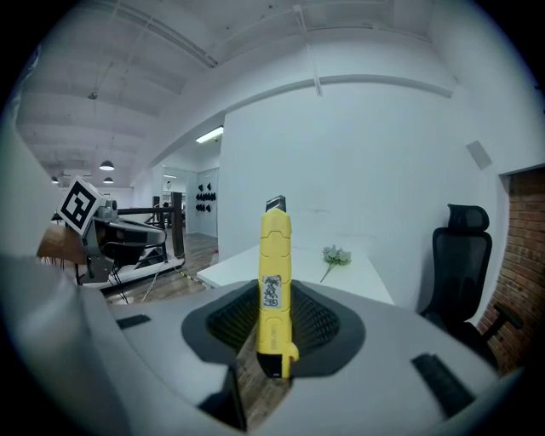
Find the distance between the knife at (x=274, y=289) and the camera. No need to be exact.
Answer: 10 cm
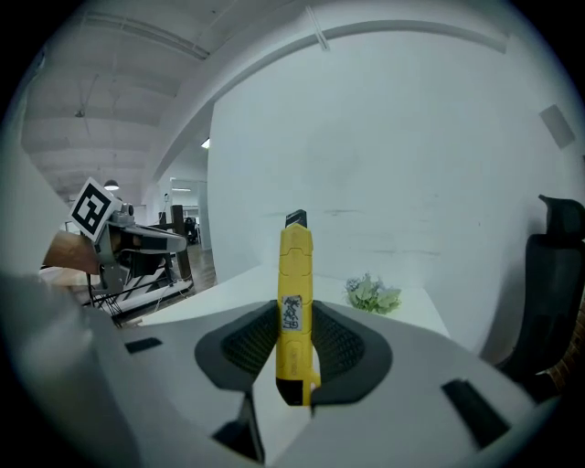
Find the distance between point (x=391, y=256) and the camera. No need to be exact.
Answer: 46 cm
